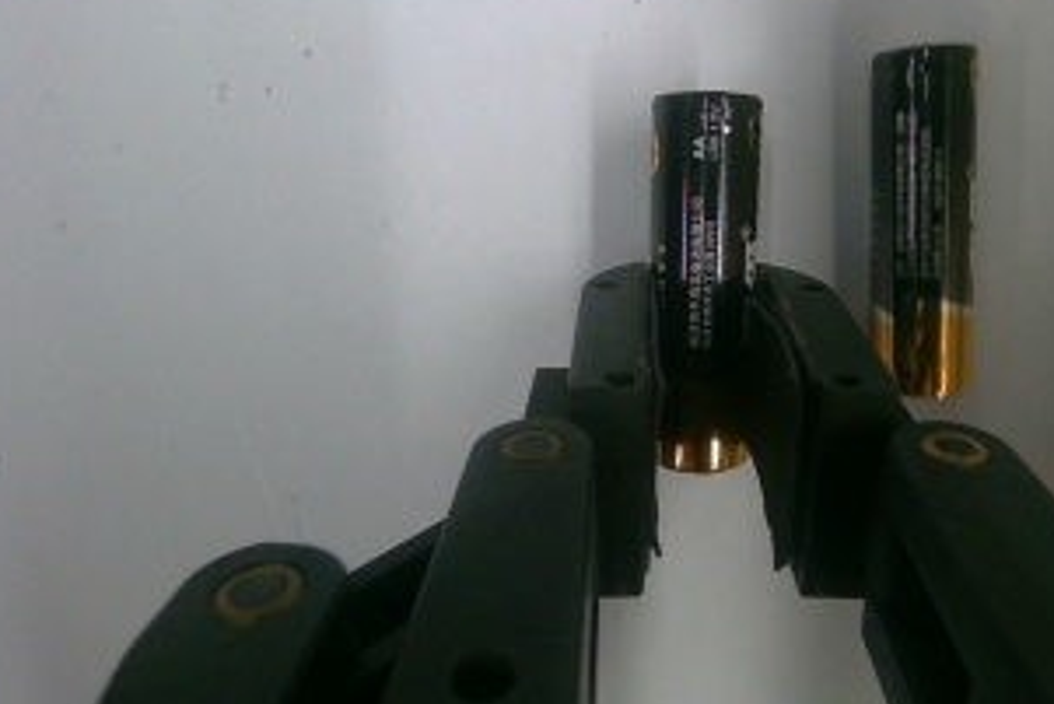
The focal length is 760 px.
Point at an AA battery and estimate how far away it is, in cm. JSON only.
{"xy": [705, 124], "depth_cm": 8.5}
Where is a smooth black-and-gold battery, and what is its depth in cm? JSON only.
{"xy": [922, 75], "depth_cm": 10.1}
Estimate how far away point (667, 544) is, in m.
0.125
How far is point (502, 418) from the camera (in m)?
0.118
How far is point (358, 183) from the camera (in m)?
0.110
